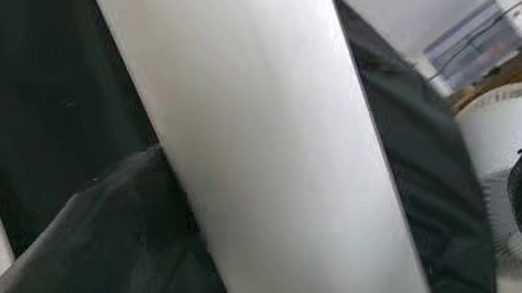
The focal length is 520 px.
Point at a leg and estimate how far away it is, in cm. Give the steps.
Position in the image: (244, 120)
Edge pixels: (173, 167), (360, 89)
Size in the image = √((360 − 173)² + (167 − 89)²) = 203 px
Physical size ≈ 3.2 cm
Depth = focal length × physical size ÷ size in the image = 520 × 3.2 ÷ 203 = 8.2 cm
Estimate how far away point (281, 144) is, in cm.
7.6
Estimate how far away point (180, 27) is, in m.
0.072
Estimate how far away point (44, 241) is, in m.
0.064
